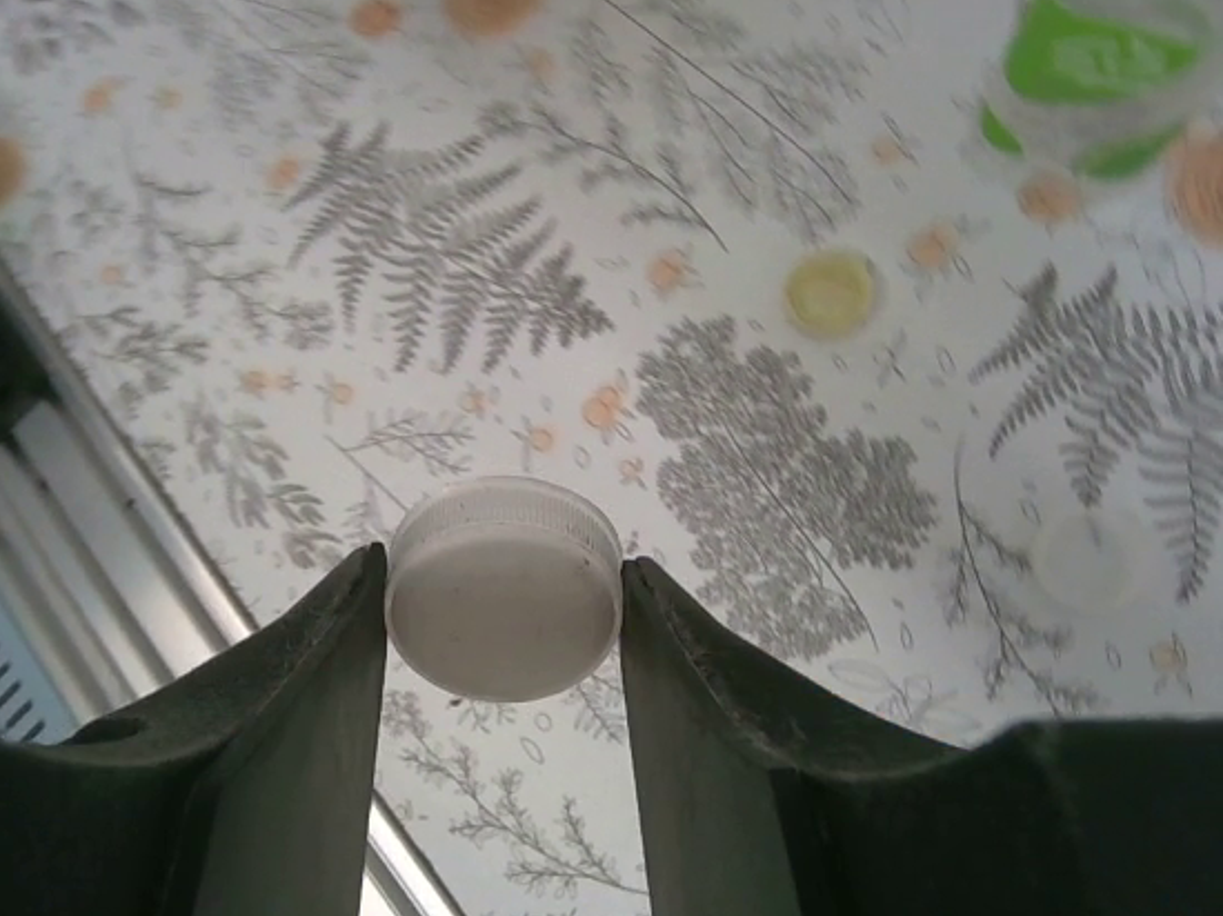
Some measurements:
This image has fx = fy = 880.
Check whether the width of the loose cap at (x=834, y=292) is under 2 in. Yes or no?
Yes.
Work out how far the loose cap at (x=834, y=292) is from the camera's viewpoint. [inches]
12.7 in.
